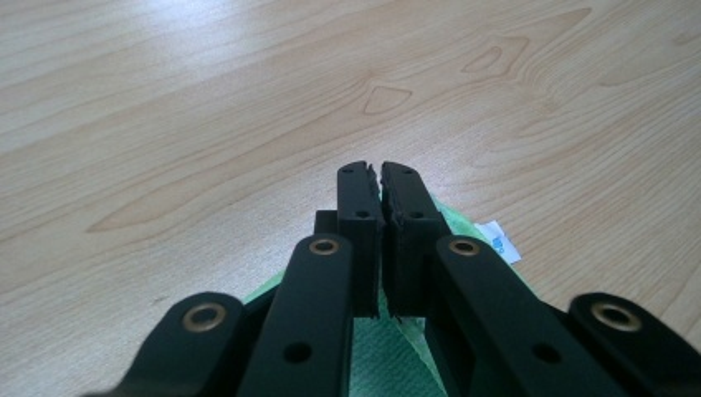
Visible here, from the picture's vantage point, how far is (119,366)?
0.381ft

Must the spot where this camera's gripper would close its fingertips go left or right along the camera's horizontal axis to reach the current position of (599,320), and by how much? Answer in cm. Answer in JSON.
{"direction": "right", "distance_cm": 3.6}

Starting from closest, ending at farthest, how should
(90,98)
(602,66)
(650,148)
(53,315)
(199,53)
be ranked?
1. (53,315)
2. (90,98)
3. (199,53)
4. (650,148)
5. (602,66)

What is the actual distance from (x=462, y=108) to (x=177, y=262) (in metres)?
0.15

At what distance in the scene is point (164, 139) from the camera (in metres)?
0.15

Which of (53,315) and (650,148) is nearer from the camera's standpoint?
(53,315)

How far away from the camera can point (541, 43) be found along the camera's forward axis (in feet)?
0.74

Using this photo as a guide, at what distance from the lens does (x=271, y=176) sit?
0.506 feet

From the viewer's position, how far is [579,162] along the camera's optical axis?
18.7 centimetres

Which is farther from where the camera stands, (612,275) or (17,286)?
(612,275)

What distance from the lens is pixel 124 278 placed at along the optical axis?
0.419 ft

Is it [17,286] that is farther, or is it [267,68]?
[267,68]

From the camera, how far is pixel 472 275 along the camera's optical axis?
0.07 metres

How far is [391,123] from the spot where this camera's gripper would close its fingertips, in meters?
0.08

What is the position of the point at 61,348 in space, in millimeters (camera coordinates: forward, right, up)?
(116, -94, -49)

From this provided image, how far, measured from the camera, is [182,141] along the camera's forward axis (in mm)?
155

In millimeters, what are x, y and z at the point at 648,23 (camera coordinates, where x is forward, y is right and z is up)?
(255, 213, 125)

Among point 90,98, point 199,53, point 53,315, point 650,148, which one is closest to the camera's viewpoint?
point 53,315

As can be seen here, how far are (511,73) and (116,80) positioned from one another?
20.7 centimetres

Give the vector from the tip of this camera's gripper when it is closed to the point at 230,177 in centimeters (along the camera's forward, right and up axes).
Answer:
(4.3, -5.5, 0.4)

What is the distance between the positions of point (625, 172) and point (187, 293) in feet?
0.72

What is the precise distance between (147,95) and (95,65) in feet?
0.10

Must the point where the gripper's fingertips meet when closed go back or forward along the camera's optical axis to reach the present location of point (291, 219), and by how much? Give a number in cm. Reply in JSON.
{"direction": "forward", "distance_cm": 4.0}

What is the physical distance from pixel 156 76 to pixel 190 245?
0.09 meters

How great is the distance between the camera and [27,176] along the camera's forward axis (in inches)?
5.41

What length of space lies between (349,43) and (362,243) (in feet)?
0.48

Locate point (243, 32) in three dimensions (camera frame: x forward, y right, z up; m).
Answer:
(0.188, -0.056, 0.088)
